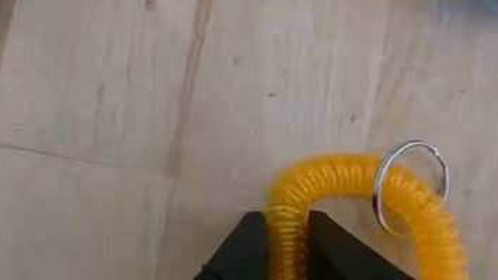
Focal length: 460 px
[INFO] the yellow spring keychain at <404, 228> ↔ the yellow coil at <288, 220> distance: 31 millimetres
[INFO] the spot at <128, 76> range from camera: 112 millimetres
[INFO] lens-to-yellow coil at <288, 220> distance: 103 millimetres
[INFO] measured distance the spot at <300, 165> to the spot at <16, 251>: 71 millimetres
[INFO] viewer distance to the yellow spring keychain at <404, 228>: 111 millimetres
